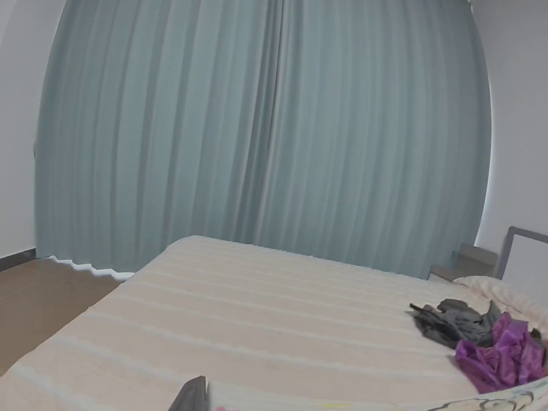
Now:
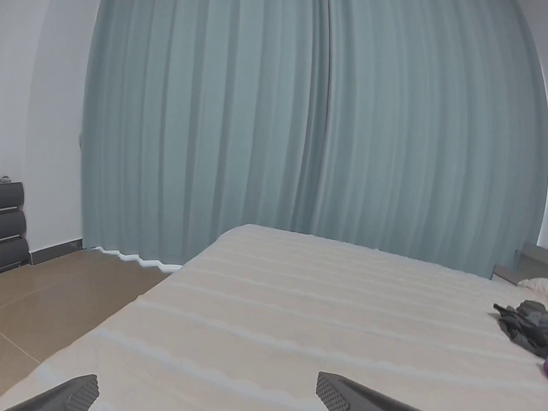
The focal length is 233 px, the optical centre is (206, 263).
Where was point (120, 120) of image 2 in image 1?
[74, 130]
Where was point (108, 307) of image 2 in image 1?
[64, 317]
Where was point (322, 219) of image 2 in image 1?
[264, 227]
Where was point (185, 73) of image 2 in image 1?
[139, 87]
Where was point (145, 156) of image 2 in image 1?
[98, 167]
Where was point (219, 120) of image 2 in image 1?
[169, 134]
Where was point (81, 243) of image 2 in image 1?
[34, 253]
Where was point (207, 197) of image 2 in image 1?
[157, 208]
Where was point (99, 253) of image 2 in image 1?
[52, 262]
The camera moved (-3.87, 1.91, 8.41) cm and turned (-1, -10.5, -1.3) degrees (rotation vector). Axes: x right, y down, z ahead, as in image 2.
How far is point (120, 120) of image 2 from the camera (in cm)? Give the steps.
Match in image 1: (74, 130)
Lens distortion: too large to triangulate
Depth ≈ 136.5 cm
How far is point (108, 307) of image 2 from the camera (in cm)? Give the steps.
Match in image 1: (64, 317)
Lens distortion: too large to triangulate
Depth ≈ 104.0 cm
